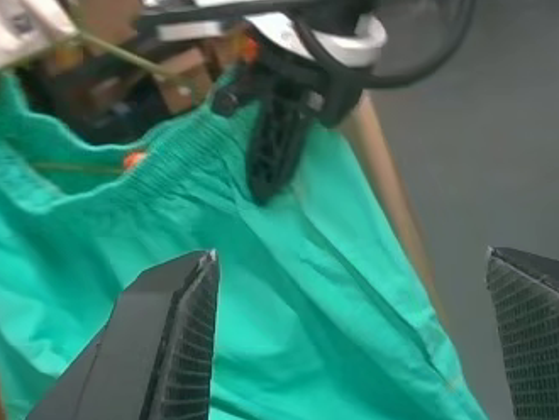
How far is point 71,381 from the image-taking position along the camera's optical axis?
0.239 ft

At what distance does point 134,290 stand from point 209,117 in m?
0.296

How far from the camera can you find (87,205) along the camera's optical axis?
381 millimetres

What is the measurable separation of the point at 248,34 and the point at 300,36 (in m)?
0.030

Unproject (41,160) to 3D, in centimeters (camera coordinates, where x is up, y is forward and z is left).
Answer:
(3.0, 40.4, 14.2)

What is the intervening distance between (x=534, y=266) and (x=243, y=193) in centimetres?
30.0

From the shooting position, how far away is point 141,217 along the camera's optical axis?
39.1 centimetres

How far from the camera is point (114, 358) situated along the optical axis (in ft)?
0.246

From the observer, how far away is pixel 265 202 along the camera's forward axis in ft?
1.267

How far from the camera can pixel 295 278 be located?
1.239ft

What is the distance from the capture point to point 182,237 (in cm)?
39.5

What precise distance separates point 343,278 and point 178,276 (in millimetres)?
289

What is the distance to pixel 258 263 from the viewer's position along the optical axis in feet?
1.281

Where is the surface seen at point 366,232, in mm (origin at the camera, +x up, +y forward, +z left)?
(-13, 375, -49)

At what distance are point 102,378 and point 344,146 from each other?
325mm

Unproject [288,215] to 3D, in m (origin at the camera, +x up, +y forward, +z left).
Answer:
(-0.003, 0.386, -0.006)

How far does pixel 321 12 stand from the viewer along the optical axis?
34.3 centimetres
